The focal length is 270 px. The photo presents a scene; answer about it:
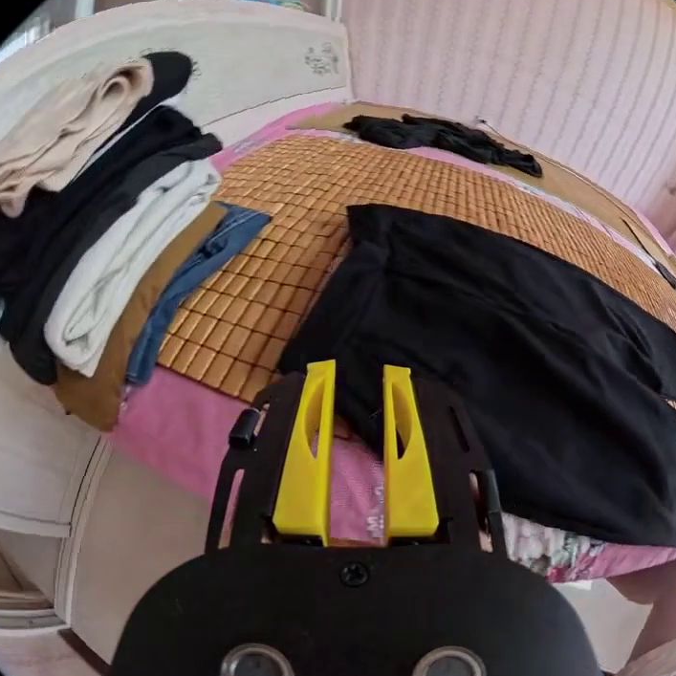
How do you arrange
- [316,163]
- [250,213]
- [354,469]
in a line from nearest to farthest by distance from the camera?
[354,469]
[250,213]
[316,163]

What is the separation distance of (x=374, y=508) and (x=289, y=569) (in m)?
0.199

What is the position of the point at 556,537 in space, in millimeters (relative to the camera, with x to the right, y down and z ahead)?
(234, 215, 176)

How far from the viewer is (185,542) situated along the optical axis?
18.8 cm

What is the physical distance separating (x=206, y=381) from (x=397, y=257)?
12.17 inches

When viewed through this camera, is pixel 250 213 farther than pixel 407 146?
No

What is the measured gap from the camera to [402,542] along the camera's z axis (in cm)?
5.5

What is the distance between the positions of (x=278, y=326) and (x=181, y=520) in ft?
0.778

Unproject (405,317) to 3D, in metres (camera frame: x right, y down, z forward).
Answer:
(0.086, -0.026, 0.334)

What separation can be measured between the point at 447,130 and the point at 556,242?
2.035ft

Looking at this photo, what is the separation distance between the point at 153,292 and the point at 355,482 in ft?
0.964

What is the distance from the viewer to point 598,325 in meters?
0.341

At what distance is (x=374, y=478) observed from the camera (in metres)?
0.224

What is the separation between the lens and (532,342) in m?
0.299

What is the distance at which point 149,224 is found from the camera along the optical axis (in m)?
0.235

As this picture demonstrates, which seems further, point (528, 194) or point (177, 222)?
point (528, 194)

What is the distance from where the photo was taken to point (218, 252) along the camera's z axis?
0.333m

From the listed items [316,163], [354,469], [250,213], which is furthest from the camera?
[316,163]

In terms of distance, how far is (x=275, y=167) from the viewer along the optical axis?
1.990ft

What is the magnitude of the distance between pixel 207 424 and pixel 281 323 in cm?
14.2

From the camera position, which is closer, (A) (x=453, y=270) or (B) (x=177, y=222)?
(B) (x=177, y=222)

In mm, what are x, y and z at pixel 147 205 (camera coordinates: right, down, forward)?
(-201, -142, 226)

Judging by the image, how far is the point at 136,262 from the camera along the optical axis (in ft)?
0.767
